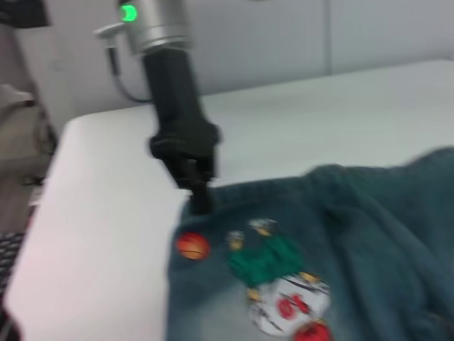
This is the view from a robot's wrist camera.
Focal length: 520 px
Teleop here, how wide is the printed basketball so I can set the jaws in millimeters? 27 mm
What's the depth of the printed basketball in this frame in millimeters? 425 mm
